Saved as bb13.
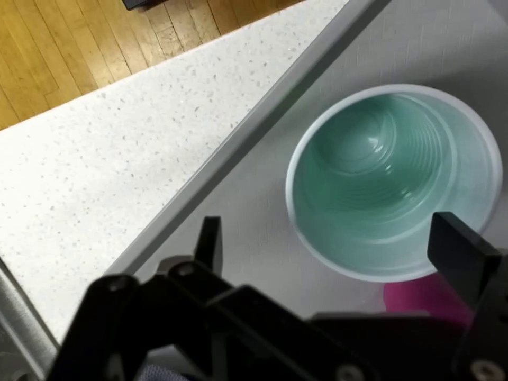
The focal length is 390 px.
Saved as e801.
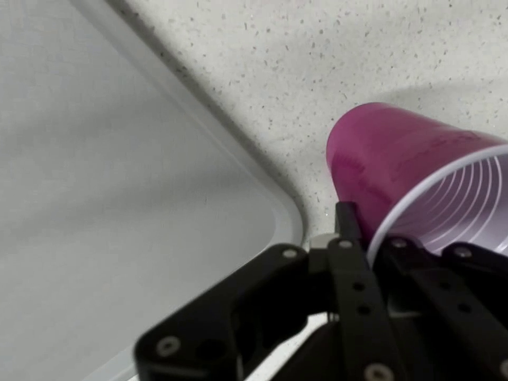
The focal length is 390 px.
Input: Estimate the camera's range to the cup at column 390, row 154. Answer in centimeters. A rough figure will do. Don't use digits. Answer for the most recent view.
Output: Fifteen centimetres.
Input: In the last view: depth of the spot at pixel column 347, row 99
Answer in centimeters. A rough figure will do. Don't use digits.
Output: Twenty-seven centimetres.
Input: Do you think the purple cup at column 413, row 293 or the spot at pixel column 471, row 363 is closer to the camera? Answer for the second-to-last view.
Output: The spot at pixel column 471, row 363.
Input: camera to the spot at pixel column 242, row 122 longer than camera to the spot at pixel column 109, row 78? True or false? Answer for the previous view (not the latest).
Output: False.
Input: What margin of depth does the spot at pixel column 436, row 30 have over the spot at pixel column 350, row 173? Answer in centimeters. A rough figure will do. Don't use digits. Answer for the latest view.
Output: Eight centimetres.
